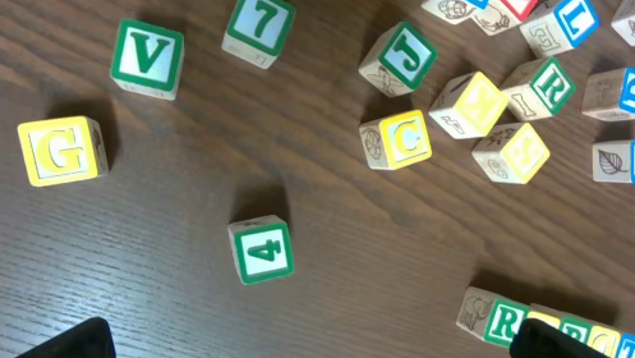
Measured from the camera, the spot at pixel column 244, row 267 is 224 millimetres away.
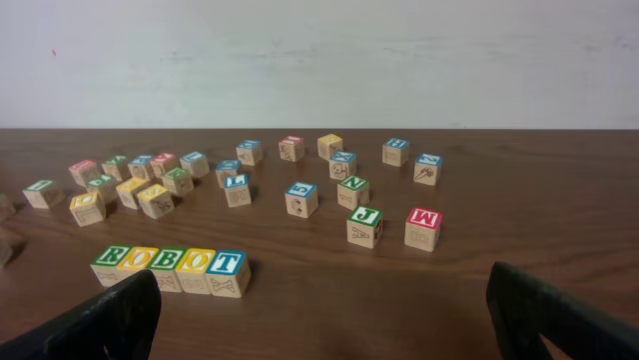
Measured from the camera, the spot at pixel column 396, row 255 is 333 millimetres away.
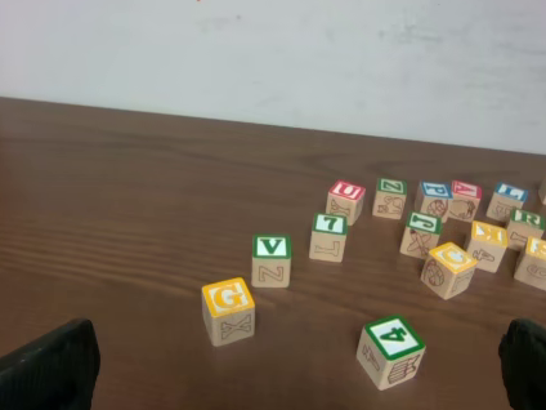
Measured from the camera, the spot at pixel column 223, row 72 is 598 millimetres away.
